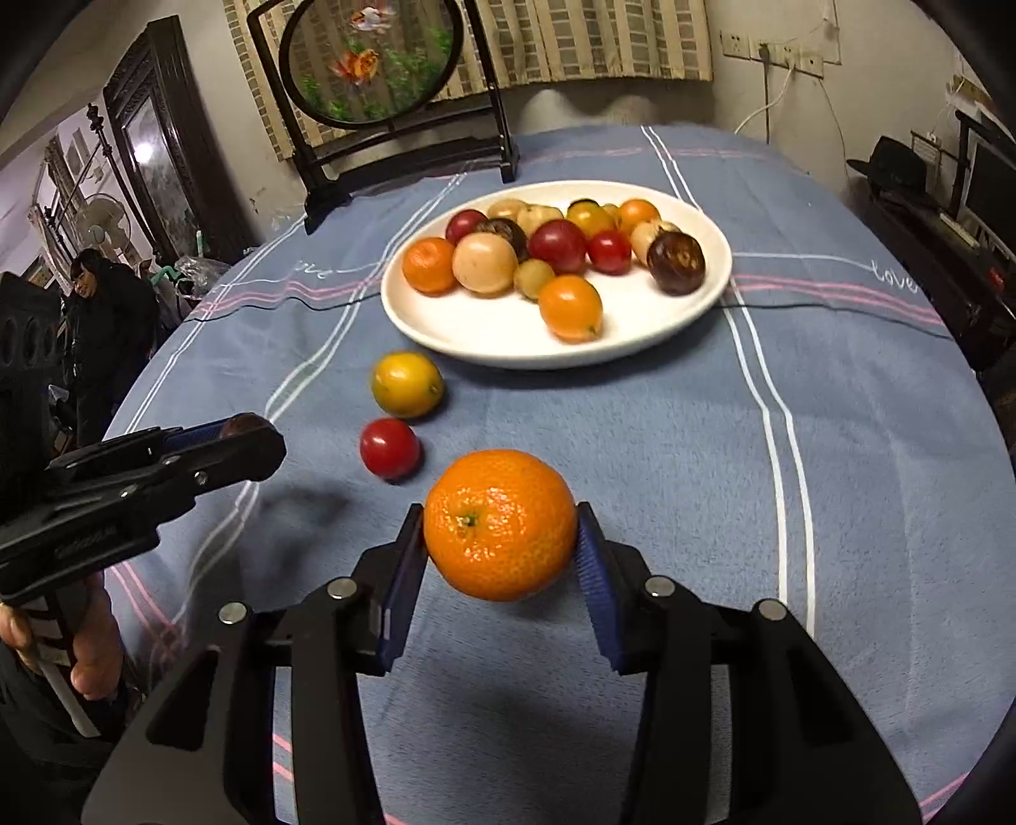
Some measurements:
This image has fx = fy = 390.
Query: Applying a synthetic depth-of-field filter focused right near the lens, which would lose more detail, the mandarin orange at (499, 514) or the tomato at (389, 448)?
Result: the tomato
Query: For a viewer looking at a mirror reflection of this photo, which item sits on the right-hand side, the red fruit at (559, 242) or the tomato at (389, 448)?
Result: the tomato
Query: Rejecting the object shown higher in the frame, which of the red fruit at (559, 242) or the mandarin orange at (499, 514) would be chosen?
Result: the mandarin orange
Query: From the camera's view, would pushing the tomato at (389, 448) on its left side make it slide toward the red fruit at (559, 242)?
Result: yes
